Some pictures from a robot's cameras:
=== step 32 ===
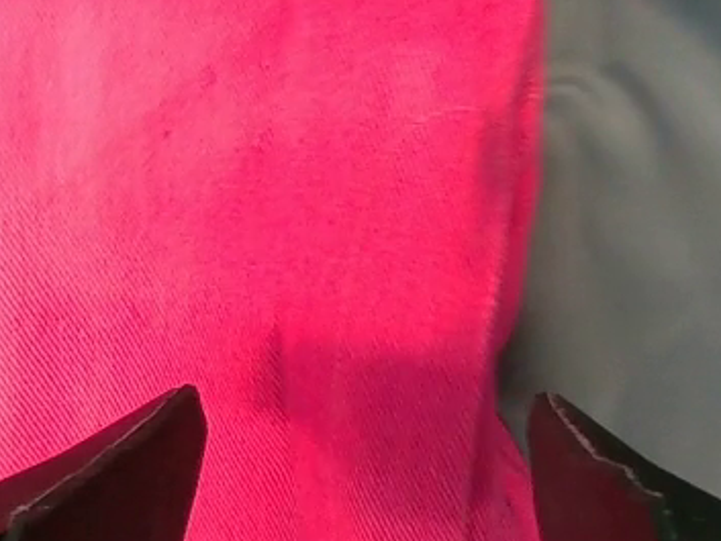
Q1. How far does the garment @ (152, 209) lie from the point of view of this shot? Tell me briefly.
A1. It's roughly 20.2 centimeters from the lens.

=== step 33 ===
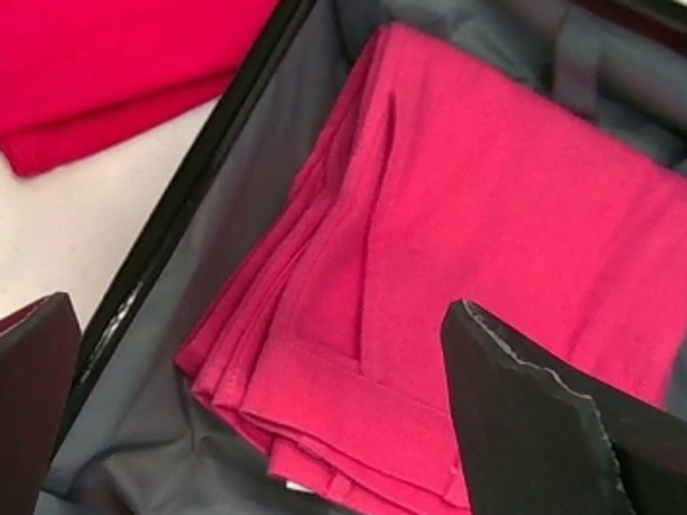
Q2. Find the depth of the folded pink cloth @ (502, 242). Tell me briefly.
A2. 41.2 centimeters, roughly.

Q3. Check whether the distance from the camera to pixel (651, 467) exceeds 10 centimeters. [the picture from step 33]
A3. no

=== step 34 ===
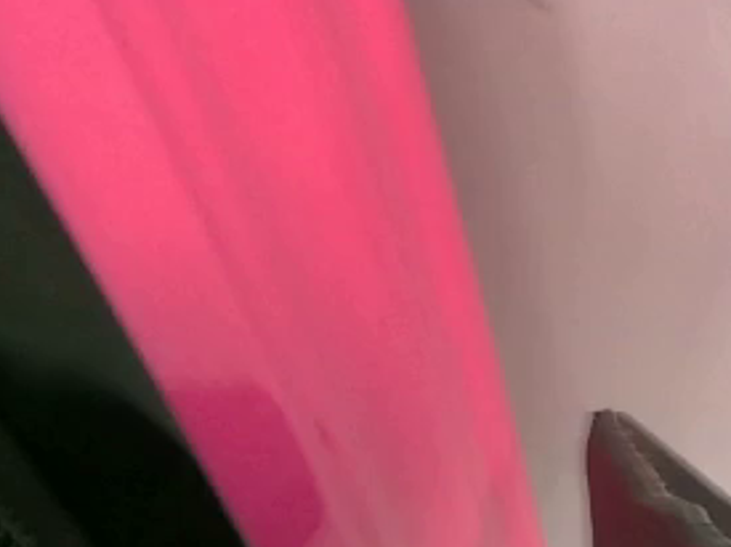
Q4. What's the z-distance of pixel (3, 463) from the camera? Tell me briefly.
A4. Its depth is about 7.5 centimeters.

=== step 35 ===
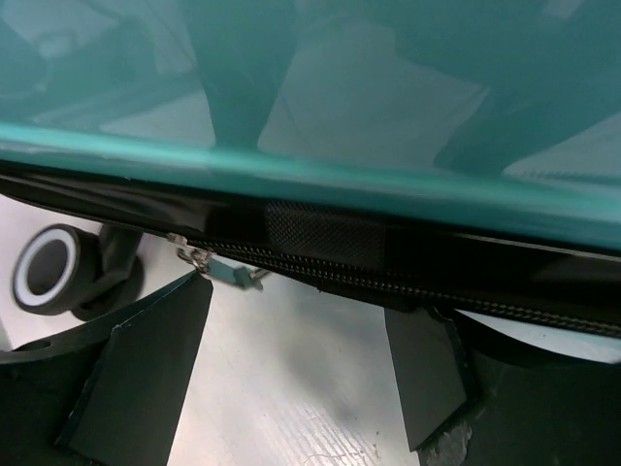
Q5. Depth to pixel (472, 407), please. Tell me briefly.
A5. It's roughly 6.8 centimeters from the lens.

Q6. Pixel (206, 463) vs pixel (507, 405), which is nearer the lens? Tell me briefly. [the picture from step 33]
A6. That would be pixel (507, 405).

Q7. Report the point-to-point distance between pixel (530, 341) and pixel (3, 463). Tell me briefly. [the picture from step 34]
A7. 18.9 centimeters

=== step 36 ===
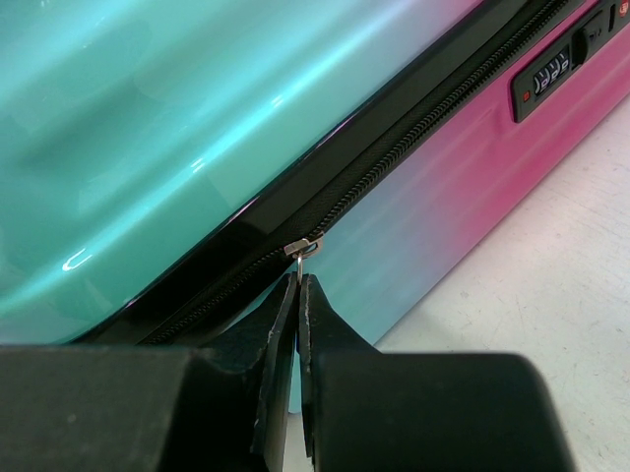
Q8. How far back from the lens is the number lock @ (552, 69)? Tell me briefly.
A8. The number lock @ (552, 69) sits about 16.8 centimeters away.

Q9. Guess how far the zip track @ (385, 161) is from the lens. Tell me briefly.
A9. Depth: 13.7 centimeters.

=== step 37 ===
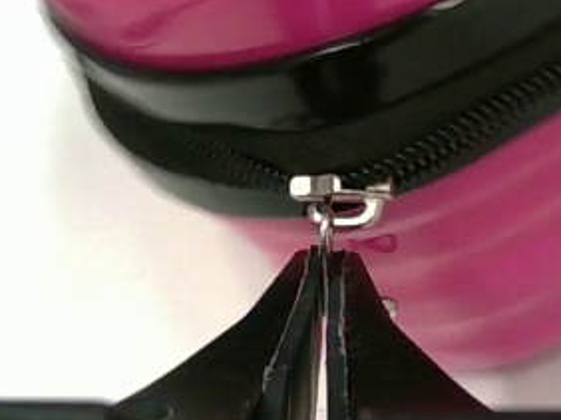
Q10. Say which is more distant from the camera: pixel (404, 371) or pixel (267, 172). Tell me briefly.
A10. I'd go with pixel (267, 172).

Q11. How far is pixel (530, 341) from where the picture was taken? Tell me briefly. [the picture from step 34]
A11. Estimated at 25.2 centimeters.

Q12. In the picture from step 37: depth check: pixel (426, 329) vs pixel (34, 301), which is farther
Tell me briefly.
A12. Pixel (34, 301) is deeper.

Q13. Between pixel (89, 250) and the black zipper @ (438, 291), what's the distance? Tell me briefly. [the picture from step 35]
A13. Straight line: 21.1 centimeters.

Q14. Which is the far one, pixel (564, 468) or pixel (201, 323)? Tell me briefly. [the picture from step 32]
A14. Pixel (201, 323) is further.

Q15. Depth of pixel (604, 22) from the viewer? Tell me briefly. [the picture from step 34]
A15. 17.7 centimeters or so.

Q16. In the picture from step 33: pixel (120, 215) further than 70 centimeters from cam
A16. no

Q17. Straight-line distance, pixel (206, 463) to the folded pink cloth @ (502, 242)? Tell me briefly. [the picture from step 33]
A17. Roughly 19.1 centimeters.

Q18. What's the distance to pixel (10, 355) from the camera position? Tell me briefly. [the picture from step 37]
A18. Around 29.3 centimeters.

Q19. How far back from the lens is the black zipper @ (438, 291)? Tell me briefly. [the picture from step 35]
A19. 9.8 centimeters.

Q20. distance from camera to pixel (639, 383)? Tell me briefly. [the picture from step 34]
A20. That's 24.6 centimeters.

